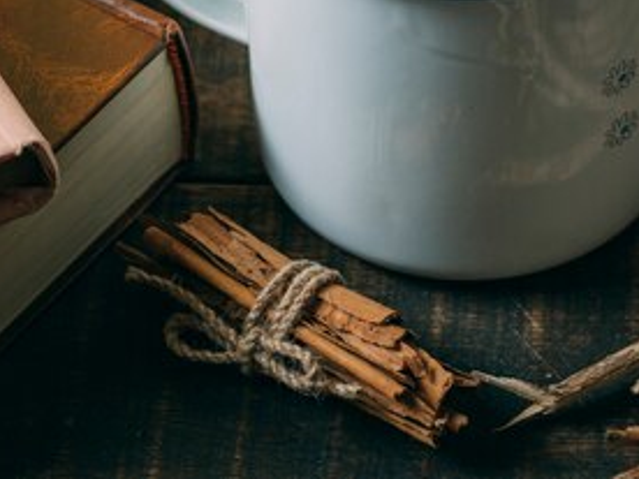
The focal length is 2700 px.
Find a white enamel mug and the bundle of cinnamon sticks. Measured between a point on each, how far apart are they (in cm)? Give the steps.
White enamel mug: pixel (443, 61), depth ≈ 49.2 cm
Bundle of cinnamon sticks: pixel (325, 325), depth ≈ 52.5 cm
Gap across the image ≈ 5.6 cm
Depth gap = 52.5 - 49.2 = 3.3 cm
Distance = sqrt(gap across the image^2 + depth gap^2) = sqrt(5.6^2 + 3.3^2) = 6.5 cm
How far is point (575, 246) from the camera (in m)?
0.54
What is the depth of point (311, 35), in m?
0.51
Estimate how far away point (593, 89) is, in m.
0.50
